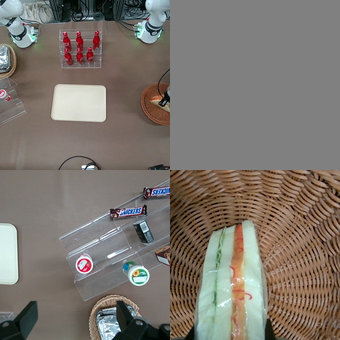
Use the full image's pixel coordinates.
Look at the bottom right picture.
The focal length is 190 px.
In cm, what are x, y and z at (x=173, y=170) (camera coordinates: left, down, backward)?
(7.5, -7.8, -17.2)

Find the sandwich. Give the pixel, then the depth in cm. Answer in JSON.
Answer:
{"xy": [233, 294], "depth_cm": 13.2}

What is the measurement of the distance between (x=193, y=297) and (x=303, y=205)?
16.1 centimetres

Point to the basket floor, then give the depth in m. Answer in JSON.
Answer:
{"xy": [323, 271], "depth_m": 0.209}

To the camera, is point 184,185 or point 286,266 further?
point 286,266

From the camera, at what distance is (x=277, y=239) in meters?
0.21

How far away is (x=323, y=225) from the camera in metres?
0.20

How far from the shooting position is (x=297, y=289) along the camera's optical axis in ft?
0.70

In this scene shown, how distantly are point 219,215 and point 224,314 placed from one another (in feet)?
0.41

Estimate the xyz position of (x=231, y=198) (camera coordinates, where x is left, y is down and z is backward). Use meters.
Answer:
(0.026, -0.061, -0.207)

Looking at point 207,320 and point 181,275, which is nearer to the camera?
point 207,320

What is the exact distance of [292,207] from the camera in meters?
0.21

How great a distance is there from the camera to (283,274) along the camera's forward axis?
8.33 inches

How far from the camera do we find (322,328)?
208 millimetres

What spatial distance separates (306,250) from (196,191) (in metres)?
0.14

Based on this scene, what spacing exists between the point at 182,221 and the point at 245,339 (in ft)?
0.50

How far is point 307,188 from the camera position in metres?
0.18

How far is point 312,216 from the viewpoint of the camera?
202 mm
